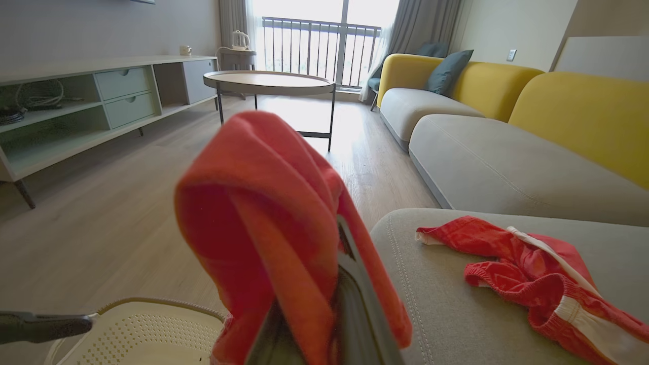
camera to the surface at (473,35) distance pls Approx. 2.64 m.
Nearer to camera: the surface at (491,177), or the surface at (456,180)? The surface at (491,177).
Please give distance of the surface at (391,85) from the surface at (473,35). Approx. 1.03 m.
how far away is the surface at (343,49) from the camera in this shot Approx. 3.54 m.
